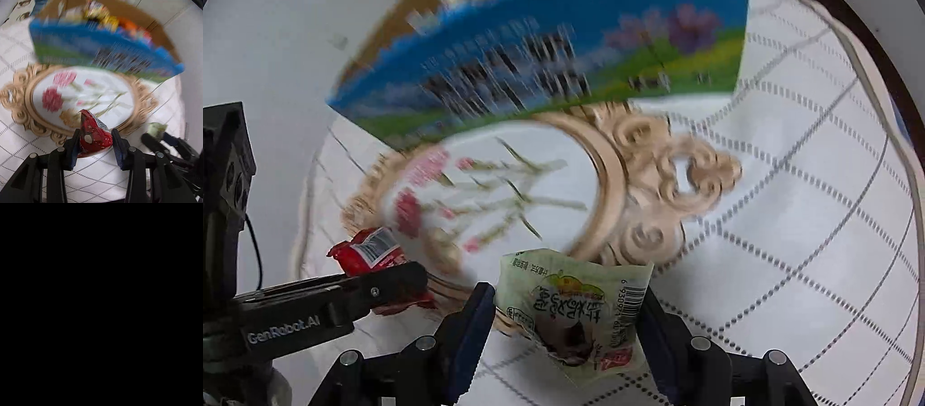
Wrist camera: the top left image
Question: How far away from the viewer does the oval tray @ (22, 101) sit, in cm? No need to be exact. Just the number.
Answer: 14

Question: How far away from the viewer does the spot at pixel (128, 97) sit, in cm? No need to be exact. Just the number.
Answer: 22

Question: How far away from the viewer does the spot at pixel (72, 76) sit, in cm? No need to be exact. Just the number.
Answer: 18

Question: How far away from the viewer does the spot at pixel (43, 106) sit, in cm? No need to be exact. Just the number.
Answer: 16

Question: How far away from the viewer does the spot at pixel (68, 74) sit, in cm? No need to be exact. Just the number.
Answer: 18

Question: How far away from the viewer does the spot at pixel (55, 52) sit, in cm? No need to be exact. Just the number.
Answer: 12

